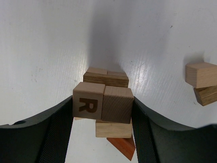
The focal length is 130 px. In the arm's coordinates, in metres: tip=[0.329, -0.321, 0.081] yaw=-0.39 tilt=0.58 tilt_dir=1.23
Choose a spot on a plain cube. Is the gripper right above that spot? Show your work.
Plain cube: at (117, 104)
Spot straight below the gripper: (102, 98)
Gap right in the picture ≈ 0.015 m
Gap up in the picture ≈ 0.002 m
Picture right, in the arm's axes = (cos(yaw), sin(yaw)) = (cos(-0.39), sin(-0.39)) = (0.925, -0.380)
Picture up, in the arm's axes = (-sin(yaw), cos(yaw)) = (0.380, 0.925)
Move = gap right · picture right + gap up · picture up = 0.015 · (0.925, -0.380) + 0.002 · (0.380, 0.925) = (0.015, -0.004) m
Target = tip + move = (0.329, -0.321) + (0.015, -0.004) = (0.344, -0.325) m
Length of the move = √(0.015² + (-0.004)²) = 0.016 m
Lined up (within 0.02 m)? 0.016 < 0.02, so yes
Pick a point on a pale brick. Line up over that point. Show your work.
Pale brick: at (114, 129)
Spot straight below the gripper: (102, 98)
Gap right in the picture ≈ 0.013 m
Gap up in the picture ≈ -0.075 m
Picture right, in the arm's axes = (cos(yaw), sin(yaw)) = (cos(-0.39), sin(-0.39)) = (0.925, -0.380)
Picture up, in the arm's axes = (-sin(yaw), cos(yaw)) = (0.380, 0.925)
Move = gap right · picture right + gap up · picture up = 0.013 · (0.925, -0.380) + (-0.075) · (0.380, 0.925) = (-0.016, -0.074) m
Target = tip + move = (0.329, -0.321) + (-0.016, -0.074) = (0.313, -0.395) m
Length of the move = √((-0.016)² + (-0.074)²) = 0.076 m
Lined up before moving (within 0.02 m)? 0.076 ≥ 0.02, so no
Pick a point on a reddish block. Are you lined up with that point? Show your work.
Reddish block: at (122, 146)
Spot straight below the gripper: (102, 98)
Gap right in the picture ≈ 0.030 m
Gap up in the picture ≈ -0.112 m
Picture right, in the arm's axes = (cos(yaw), sin(yaw)) = (cos(-0.39), sin(-0.39)) = (0.925, -0.380)
Picture up, in the arm's axes = (-sin(yaw), cos(yaw)) = (0.380, 0.925)
Move = gap right · picture right + gap up · picture up = 0.030 · (0.925, -0.380) + (-0.112) · (0.380, 0.925) = (-0.015, -0.115) m
Target = tip + move = (0.329, -0.321) + (-0.015, -0.115) = (0.314, -0.436) m
Length of the move = √((-0.015)² + (-0.115)²) = 0.116 m
Lined up (within 0.02 m)? 0.116 ≥ 0.02, so no
